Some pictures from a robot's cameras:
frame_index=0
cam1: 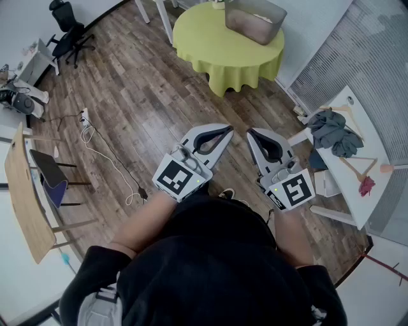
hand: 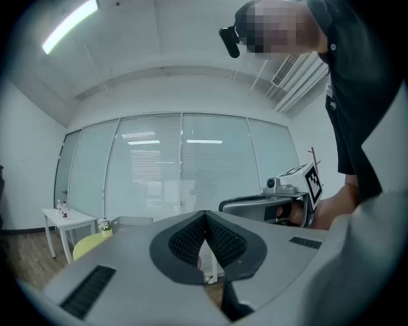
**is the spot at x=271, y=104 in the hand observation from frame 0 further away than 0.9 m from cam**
yes

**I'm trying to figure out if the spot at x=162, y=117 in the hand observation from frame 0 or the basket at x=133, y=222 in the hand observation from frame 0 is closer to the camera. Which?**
the basket at x=133, y=222 in the hand observation from frame 0

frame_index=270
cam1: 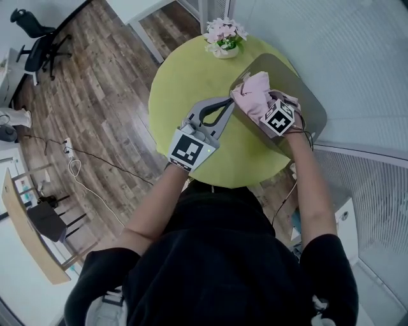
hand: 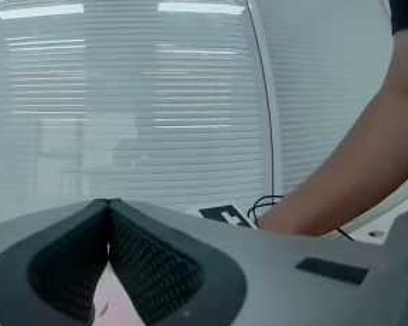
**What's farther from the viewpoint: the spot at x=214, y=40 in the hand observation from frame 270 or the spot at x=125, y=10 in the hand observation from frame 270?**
the spot at x=214, y=40 in the hand observation from frame 270

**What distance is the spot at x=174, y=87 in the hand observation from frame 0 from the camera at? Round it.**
about 1.5 m

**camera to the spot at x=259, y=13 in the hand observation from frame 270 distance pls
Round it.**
about 0.7 m

